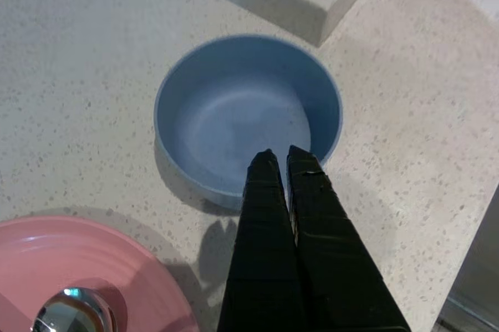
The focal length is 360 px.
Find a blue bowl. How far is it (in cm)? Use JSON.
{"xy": [247, 117], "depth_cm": 27.5}
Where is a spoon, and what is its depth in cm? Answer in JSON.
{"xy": [72, 327], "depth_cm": 20.7}
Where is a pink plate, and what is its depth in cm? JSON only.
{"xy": [65, 272], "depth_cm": 23.2}
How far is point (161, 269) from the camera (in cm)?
21.8
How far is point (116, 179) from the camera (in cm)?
27.0
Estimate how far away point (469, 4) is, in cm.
34.3
